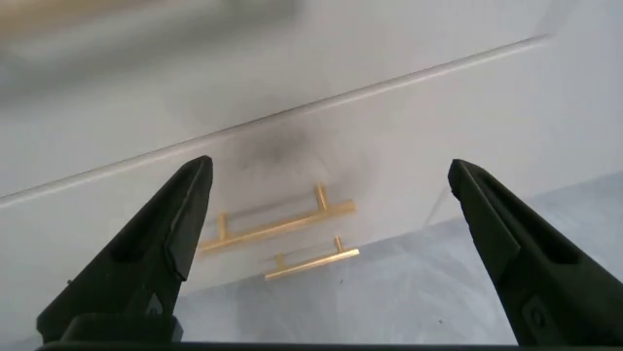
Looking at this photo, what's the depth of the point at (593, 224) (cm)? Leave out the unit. 65.0
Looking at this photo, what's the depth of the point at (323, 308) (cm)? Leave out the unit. 68.8
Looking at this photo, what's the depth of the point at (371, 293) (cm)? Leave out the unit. 68.0
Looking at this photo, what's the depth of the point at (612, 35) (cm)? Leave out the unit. 21.3
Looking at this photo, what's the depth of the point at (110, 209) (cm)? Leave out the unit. 24.1
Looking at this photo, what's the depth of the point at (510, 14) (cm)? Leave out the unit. 17.5
